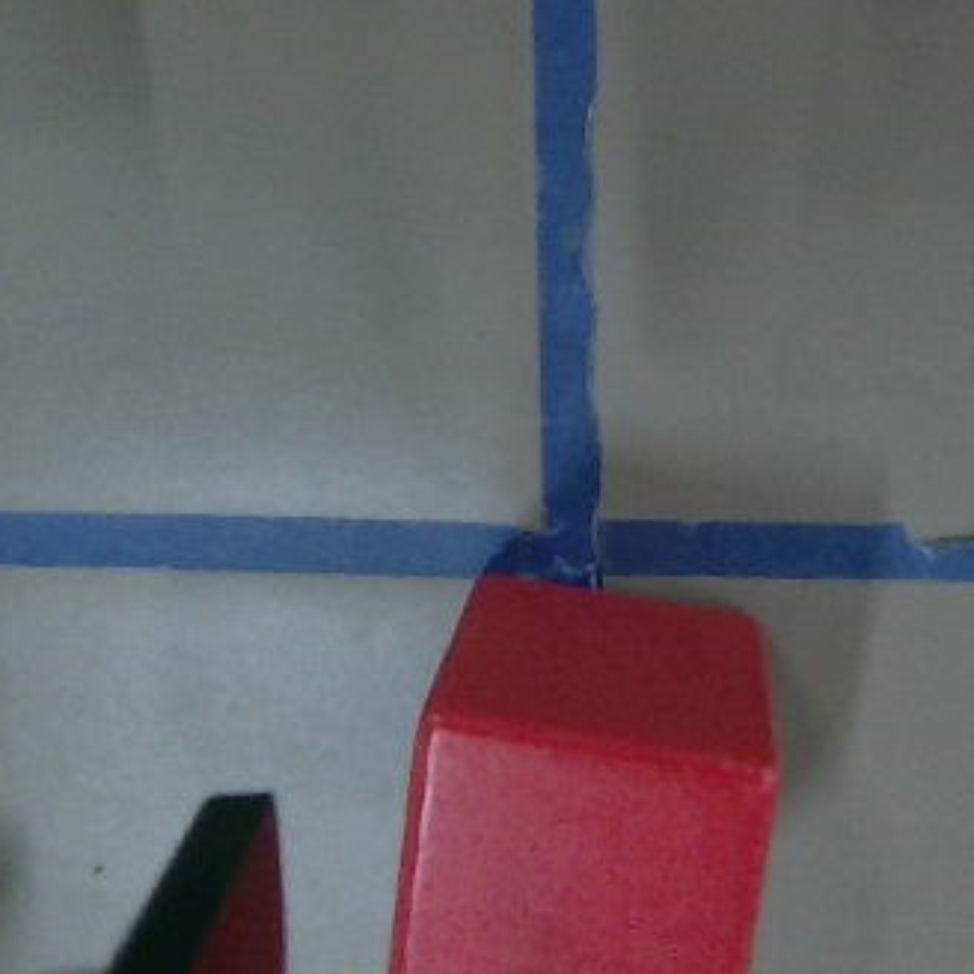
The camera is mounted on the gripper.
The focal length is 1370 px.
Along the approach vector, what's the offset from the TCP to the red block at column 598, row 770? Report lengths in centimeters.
approx. 2.3 centimeters
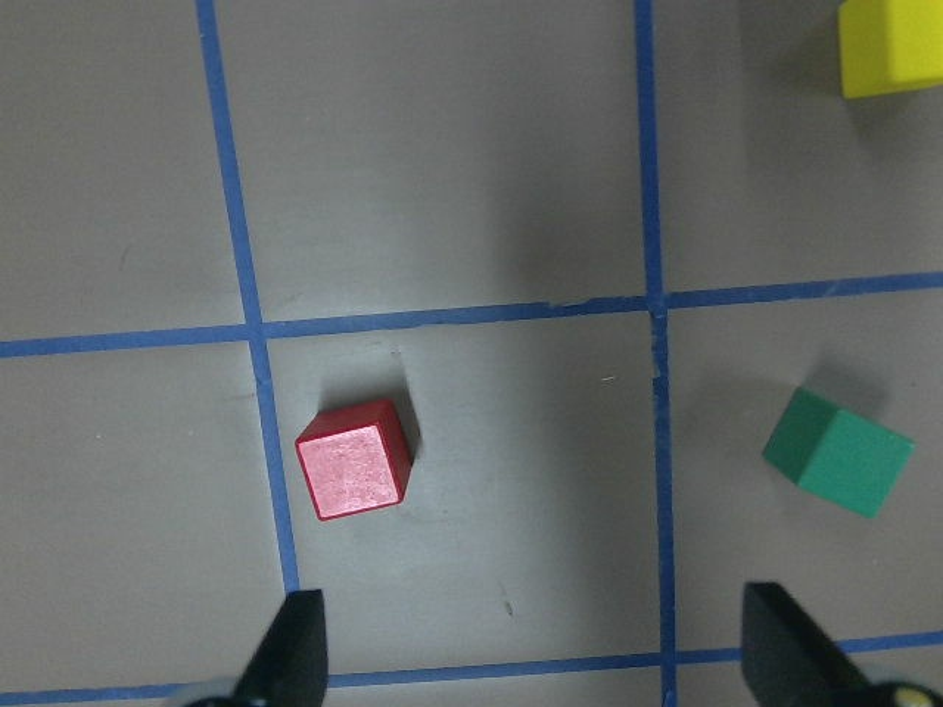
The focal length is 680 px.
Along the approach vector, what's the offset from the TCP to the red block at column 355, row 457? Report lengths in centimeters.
approx. 20.3 centimeters
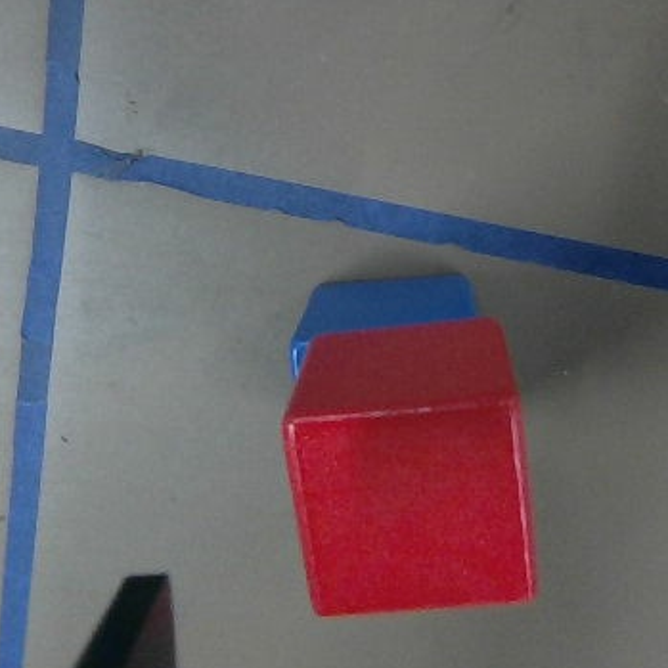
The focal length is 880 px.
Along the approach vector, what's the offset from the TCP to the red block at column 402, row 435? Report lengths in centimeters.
approx. 2.2 centimeters
